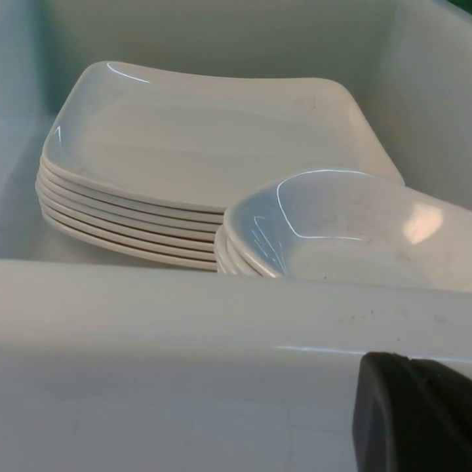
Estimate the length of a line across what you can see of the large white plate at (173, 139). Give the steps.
True size ≈ 25.1 cm
Edge pixels: (52, 128), (387, 155)
Size in the image = √((387 − 52)² + (155 − 128)²) = 336 px
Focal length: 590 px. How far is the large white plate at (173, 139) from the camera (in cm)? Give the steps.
Depth = focal length × true size ÷ size in the image = 590 × 25.1 ÷ 336 = 44.1 cm
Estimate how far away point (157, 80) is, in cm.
53.7
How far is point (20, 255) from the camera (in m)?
0.398
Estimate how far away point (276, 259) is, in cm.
29.9
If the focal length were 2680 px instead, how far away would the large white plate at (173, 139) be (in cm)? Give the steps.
Depth = focal length × true size ÷ size in the image = 2680 × 25.1 ÷ 336 = 200.2 cm
